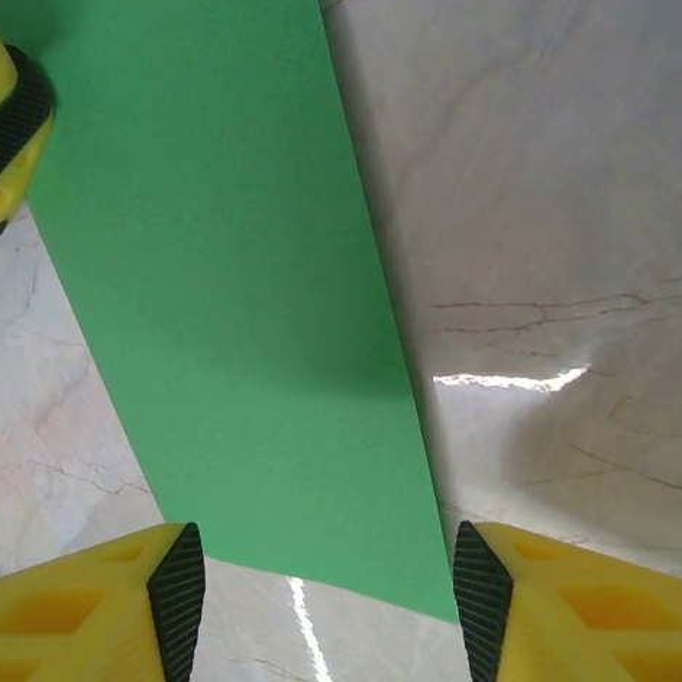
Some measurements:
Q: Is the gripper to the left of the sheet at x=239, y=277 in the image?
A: no
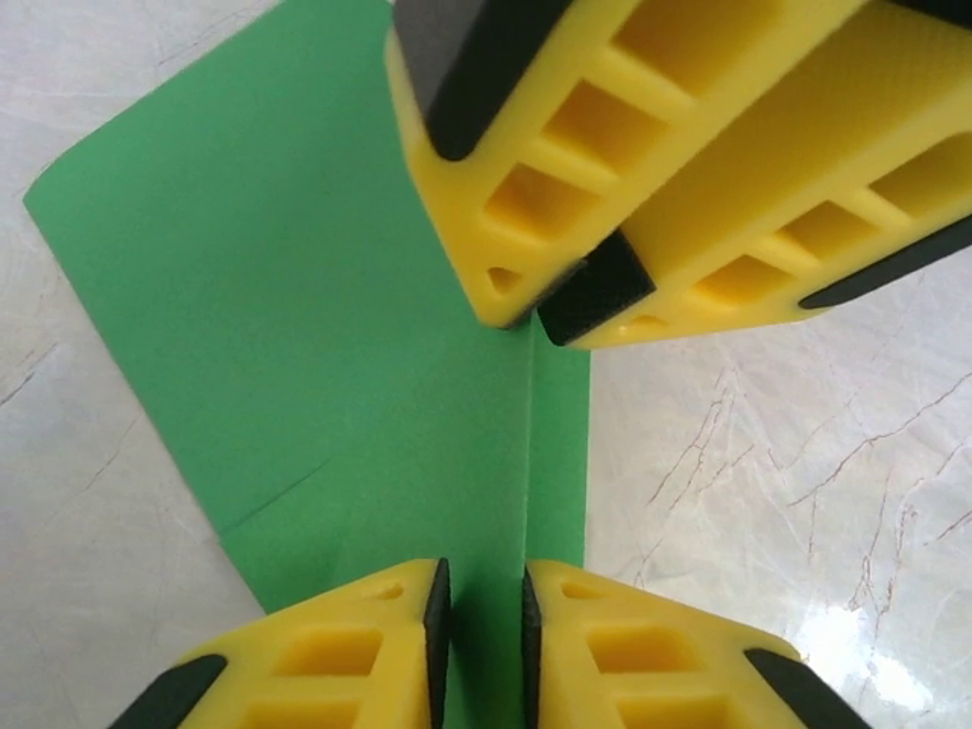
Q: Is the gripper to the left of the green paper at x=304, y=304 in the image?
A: no
